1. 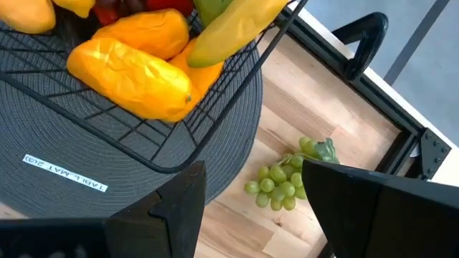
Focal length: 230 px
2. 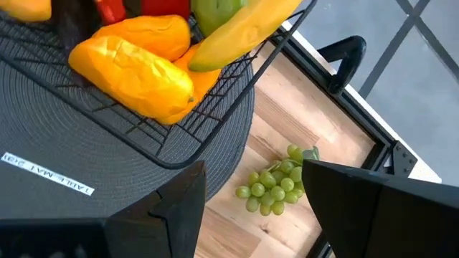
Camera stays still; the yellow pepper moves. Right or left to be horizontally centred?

Right.

